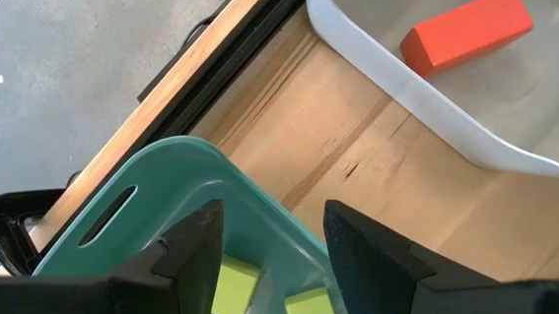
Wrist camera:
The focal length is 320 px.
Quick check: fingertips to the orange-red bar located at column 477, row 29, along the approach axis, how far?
10.5 cm
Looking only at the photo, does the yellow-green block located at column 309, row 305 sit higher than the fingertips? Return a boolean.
false
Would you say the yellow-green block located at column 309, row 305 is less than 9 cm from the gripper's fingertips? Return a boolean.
false
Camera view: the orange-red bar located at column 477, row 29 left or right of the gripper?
right
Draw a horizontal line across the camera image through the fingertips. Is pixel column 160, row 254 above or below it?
below
